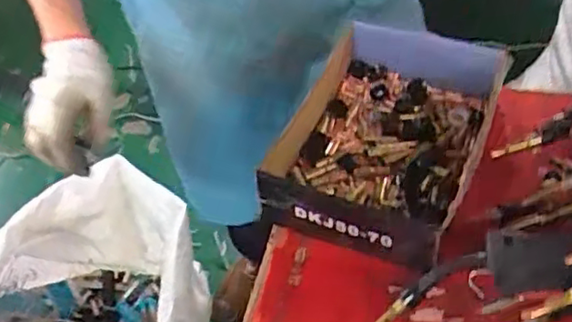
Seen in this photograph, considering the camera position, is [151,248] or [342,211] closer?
[342,211]

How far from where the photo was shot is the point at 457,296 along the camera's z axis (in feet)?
1.80

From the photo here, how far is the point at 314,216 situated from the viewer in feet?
1.89

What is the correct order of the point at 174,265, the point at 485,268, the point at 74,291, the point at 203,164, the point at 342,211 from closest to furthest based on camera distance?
the point at 485,268 < the point at 342,211 < the point at 203,164 < the point at 174,265 < the point at 74,291

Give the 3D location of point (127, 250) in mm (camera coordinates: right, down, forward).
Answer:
(-312, 177, 1266)

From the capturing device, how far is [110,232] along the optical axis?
1.23m

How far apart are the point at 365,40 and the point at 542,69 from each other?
3.652ft

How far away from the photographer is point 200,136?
93.6 cm

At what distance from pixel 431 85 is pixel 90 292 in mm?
1016

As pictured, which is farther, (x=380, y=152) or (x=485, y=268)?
(x=380, y=152)

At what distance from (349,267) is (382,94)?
0.22 meters

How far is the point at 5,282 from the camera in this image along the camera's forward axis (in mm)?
1215

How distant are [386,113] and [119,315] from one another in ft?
2.84

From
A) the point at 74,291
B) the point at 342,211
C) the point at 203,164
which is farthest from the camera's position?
the point at 74,291

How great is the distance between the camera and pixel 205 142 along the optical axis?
3.081 feet

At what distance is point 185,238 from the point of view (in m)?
1.24

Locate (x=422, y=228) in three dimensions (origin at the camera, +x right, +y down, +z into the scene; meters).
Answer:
(0.113, 0.056, 0.527)

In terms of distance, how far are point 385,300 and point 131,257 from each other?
2.740ft

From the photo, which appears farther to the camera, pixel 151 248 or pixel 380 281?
pixel 151 248

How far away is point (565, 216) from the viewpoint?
524mm

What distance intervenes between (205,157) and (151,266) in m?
0.50

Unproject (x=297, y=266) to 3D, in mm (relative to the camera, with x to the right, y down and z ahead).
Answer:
(11, 97, 588)

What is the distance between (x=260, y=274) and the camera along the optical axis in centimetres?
58.3
